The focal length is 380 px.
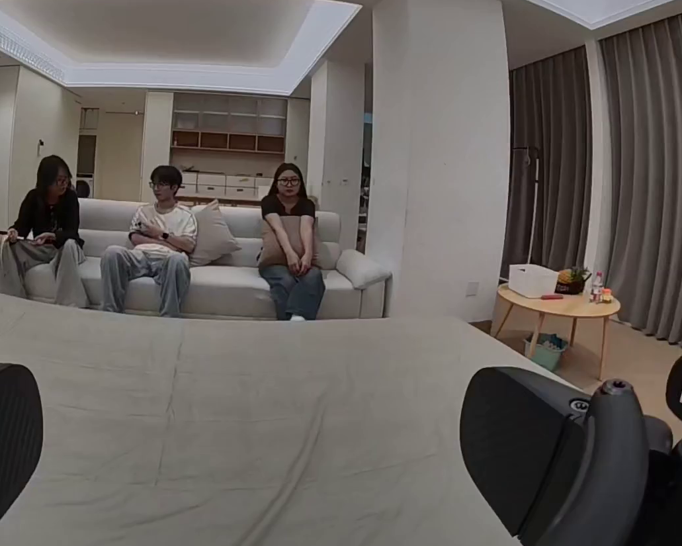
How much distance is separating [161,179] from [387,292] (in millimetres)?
1678

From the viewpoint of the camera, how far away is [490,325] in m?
2.652

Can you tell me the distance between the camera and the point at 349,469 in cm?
67.3

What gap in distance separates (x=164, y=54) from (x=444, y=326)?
5044 mm

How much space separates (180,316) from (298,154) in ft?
14.349

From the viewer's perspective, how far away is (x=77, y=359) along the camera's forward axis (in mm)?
835

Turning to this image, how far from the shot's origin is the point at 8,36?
2.422m

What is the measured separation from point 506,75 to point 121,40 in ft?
14.351

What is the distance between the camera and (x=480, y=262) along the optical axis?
98.11 inches

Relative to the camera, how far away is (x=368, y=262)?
8.195ft

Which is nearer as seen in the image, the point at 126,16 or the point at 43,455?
the point at 43,455

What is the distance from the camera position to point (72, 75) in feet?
14.001

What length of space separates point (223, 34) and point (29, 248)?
3343 millimetres

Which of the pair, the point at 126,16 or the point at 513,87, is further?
the point at 513,87

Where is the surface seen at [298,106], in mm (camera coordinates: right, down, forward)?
(-618, -2653, 5574)

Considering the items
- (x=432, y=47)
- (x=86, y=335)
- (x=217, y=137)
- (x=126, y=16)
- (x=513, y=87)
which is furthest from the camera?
(x=217, y=137)

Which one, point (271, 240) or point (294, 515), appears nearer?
point (294, 515)

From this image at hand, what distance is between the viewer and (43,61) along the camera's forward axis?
342.2 centimetres

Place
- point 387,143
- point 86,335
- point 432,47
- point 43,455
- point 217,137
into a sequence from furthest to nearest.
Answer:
point 217,137, point 387,143, point 432,47, point 86,335, point 43,455

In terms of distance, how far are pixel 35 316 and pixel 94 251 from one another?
1543 millimetres

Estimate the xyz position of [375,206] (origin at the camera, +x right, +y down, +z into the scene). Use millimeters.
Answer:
(249, -462, 2640)

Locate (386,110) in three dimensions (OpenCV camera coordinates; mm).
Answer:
(341, -1069, 2370)

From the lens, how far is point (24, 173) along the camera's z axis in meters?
3.785
